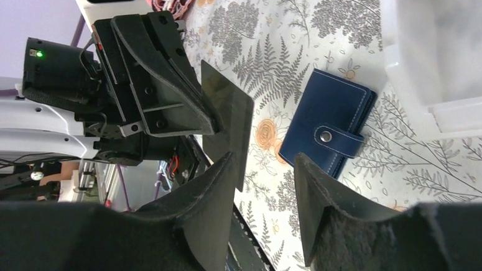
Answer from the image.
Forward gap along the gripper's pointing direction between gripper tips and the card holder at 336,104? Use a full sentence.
Along the tool axis, the card holder at 336,104 sits beyond the tool tip by 0.098 metres.
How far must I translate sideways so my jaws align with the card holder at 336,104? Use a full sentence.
The side offset from the fingertips to the card holder at 336,104 works out to 0.068 metres right.
